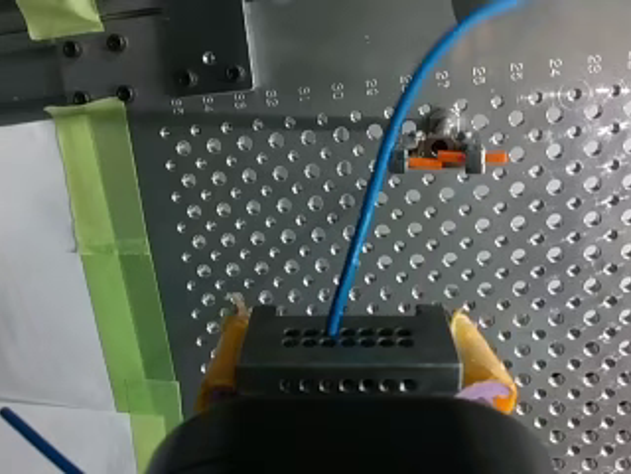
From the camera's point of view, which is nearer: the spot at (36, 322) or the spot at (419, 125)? The spot at (419, 125).
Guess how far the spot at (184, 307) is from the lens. 40.2 cm.
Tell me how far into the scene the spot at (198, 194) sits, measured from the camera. 38.0 cm.
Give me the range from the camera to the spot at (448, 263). 36.1 cm.
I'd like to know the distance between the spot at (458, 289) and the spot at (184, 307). 18.1 cm.
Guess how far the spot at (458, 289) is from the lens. 36.3 cm.
